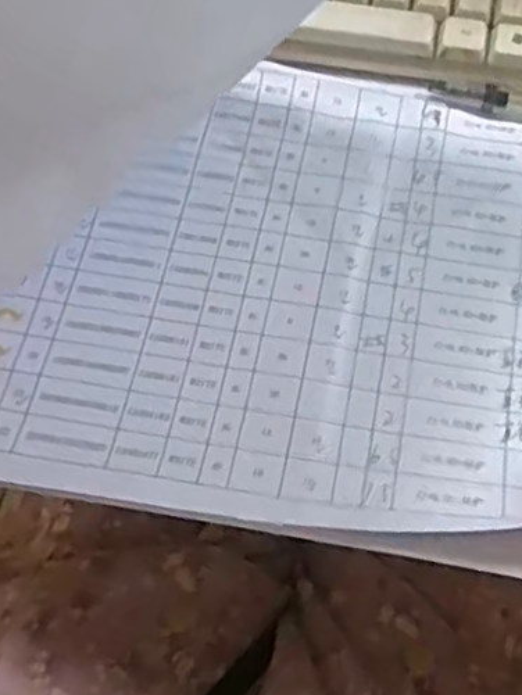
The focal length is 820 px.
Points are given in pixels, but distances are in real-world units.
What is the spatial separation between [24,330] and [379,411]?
0.148 meters

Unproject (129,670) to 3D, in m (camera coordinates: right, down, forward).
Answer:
(-0.073, 0.186, 0.483)

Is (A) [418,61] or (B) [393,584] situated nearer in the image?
(A) [418,61]

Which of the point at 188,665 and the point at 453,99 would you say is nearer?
the point at 453,99

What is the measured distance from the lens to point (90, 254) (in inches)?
14.22

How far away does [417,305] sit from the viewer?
340 mm

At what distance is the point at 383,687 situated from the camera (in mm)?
474

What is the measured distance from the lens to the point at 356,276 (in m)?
0.347

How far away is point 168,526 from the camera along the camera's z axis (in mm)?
552

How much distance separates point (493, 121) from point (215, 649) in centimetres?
35.3

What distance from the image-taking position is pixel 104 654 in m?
0.482

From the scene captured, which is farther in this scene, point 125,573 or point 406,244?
point 125,573

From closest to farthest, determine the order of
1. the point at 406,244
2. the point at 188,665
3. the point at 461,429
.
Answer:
the point at 461,429
the point at 406,244
the point at 188,665

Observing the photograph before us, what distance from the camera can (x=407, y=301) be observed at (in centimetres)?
34.1

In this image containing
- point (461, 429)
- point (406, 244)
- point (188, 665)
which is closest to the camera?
point (461, 429)

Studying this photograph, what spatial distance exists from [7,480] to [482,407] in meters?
0.184

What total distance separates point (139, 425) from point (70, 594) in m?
0.209

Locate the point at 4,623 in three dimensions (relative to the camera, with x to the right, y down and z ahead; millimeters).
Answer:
(-144, 158, 491)

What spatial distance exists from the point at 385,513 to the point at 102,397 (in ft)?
0.395

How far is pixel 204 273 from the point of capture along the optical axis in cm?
35.4

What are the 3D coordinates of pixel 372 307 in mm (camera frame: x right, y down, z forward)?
(48, -17, 341)

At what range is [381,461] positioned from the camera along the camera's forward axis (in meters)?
0.313

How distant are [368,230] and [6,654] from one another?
315 millimetres
